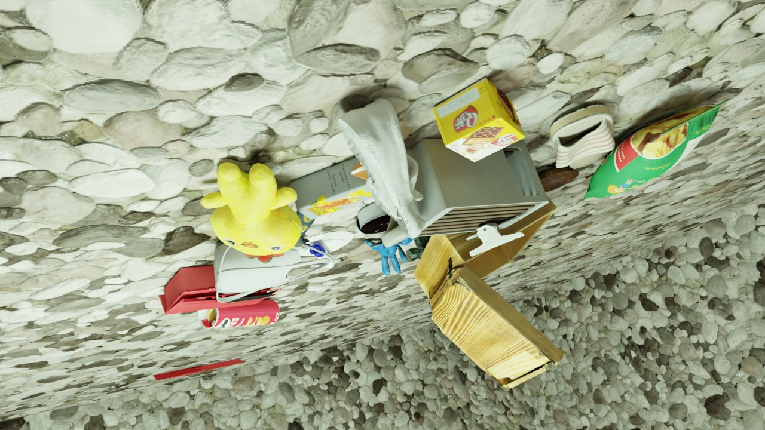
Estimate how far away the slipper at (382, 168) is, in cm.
73.9
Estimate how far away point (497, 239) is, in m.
0.919
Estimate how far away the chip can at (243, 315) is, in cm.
142.1
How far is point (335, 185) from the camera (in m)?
0.815
